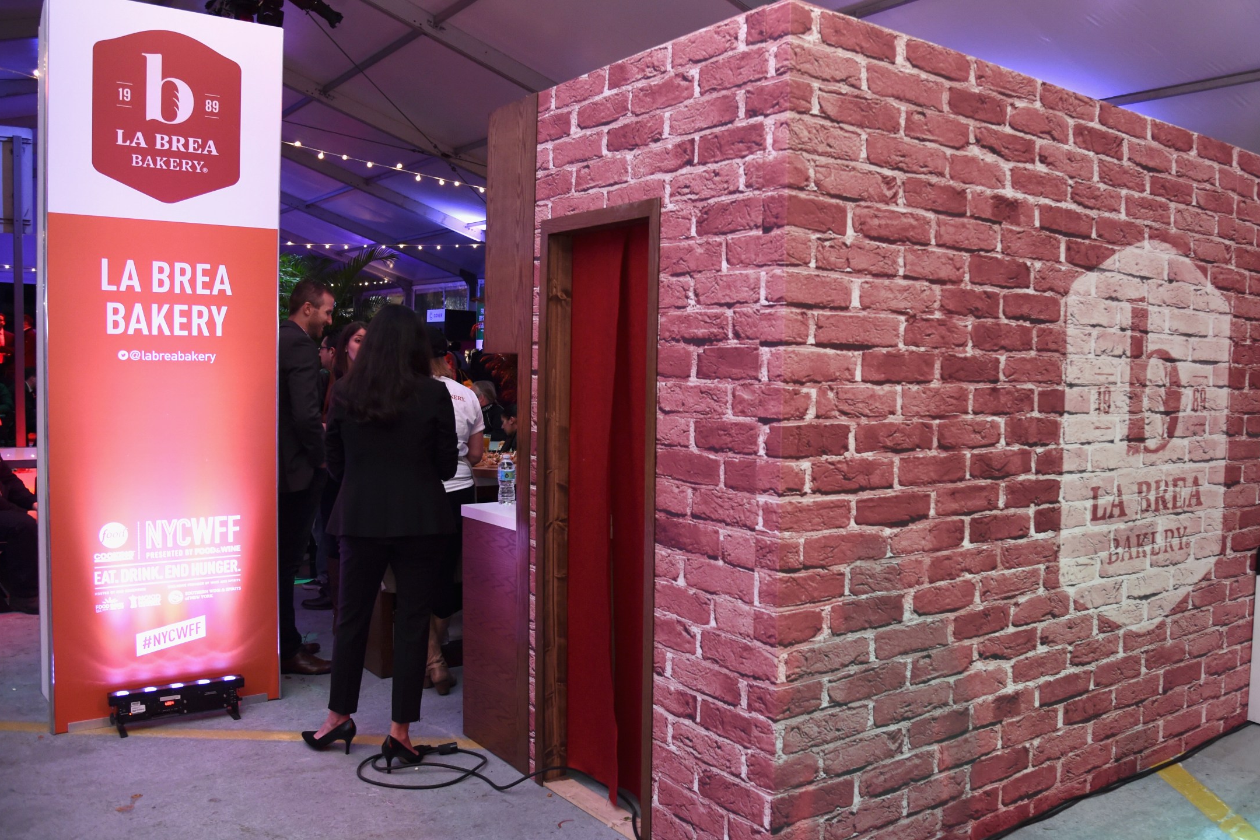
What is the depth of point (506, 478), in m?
4.148
